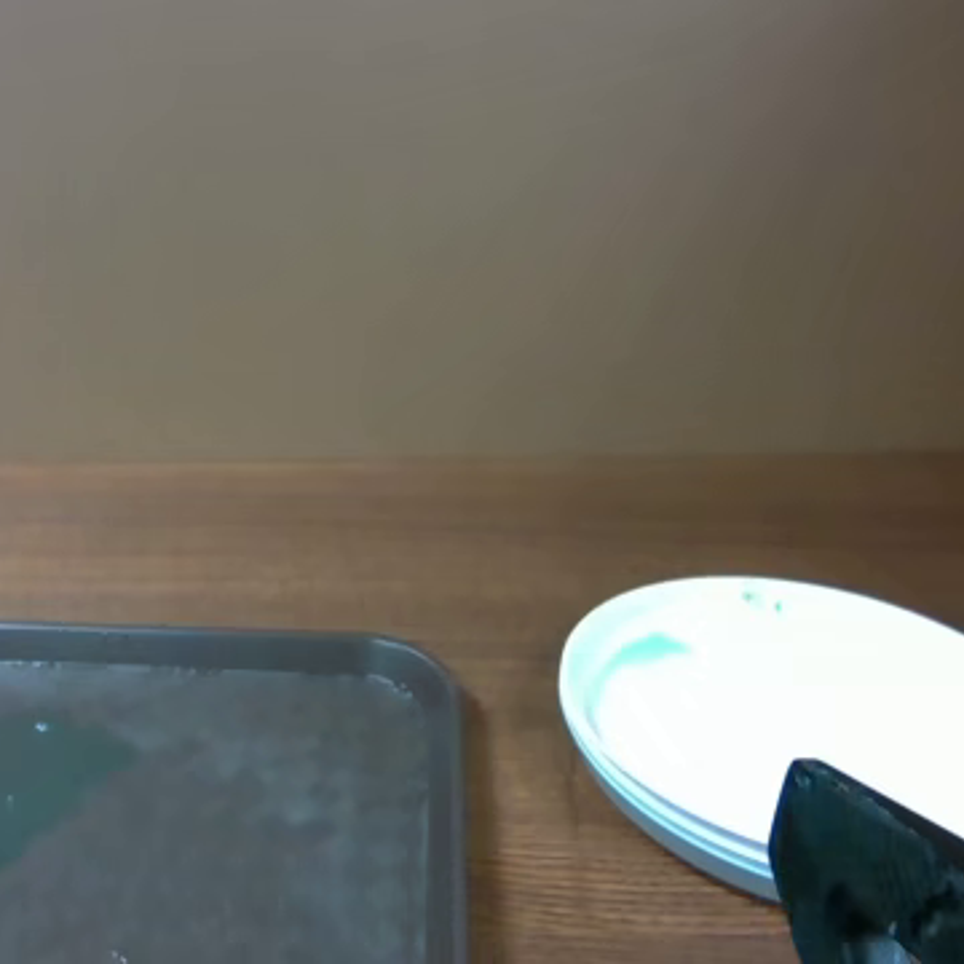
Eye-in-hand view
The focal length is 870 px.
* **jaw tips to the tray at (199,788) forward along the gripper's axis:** 0.190 m
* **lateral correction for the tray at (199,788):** left
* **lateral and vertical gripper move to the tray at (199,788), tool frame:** 0.064 m left, 0.184 m down
